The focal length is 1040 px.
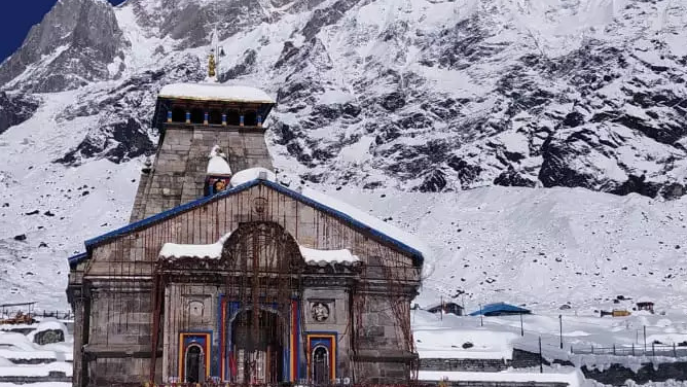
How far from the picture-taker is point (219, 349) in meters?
29.4

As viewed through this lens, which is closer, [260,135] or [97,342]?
[97,342]

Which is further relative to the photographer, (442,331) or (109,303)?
(442,331)

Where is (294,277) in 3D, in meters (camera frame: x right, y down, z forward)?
(-1.42, 2.42, 29.94)

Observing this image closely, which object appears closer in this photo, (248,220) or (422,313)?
(248,220)

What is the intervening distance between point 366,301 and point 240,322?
385cm

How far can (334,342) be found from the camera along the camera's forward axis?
30300 millimetres

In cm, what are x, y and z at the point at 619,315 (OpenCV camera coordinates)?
(2014, 894, 7787)

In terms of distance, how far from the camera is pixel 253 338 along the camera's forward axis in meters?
30.4

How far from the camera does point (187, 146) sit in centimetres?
3905

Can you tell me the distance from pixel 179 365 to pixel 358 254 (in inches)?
252

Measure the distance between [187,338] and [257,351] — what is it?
7.21 feet

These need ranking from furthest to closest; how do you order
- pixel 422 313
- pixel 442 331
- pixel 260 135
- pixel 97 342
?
pixel 422 313 > pixel 442 331 > pixel 260 135 > pixel 97 342

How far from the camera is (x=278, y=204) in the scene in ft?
104

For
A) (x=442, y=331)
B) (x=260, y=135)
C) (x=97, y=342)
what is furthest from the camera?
(x=442, y=331)

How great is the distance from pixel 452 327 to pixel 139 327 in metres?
38.6

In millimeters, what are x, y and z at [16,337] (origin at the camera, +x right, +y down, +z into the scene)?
(-18077, 7956, 56312)

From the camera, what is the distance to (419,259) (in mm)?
32137

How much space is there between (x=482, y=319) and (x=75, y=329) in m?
42.9

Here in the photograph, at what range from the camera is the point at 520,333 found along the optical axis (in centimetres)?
6387

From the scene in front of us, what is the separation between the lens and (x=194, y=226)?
3097 centimetres

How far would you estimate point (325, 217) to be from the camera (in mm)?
31751

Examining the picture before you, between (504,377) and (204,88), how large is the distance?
51.0ft
